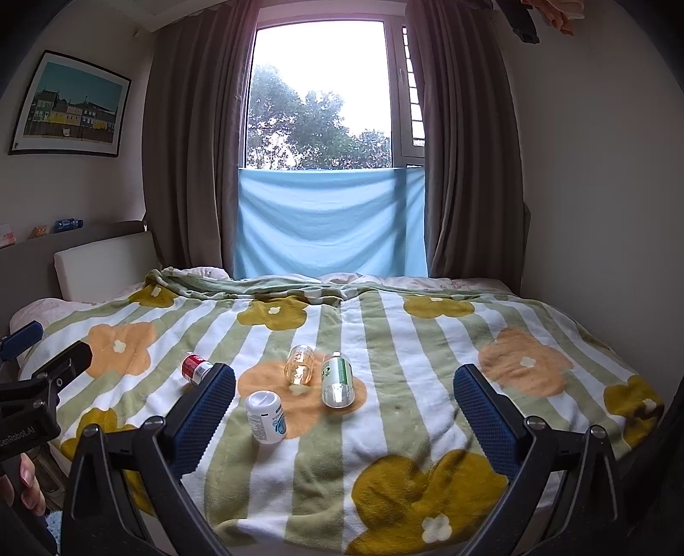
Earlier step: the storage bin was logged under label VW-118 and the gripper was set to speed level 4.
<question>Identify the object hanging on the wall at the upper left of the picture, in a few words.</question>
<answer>A framed picture</answer>
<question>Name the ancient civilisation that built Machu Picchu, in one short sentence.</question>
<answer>Machu Picchu was built by the Inca.</answer>
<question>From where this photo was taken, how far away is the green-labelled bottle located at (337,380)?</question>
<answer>46 cm</answer>
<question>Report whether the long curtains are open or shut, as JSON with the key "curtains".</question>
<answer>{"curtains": "open"}</answer>
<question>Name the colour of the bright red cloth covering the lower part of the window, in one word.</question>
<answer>Blue</answer>
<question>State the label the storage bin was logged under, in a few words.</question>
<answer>Label VW-118</answer>
